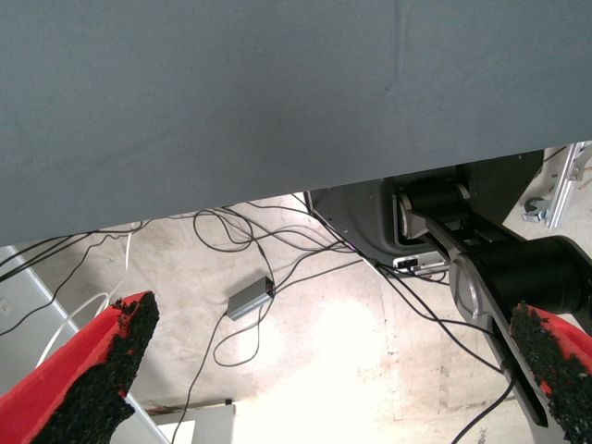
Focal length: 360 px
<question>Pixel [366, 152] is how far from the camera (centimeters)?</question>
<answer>27.2 centimeters</answer>
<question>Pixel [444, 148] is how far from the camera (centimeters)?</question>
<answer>27.4 centimeters</answer>
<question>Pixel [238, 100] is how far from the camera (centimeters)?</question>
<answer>24.5 centimeters</answer>
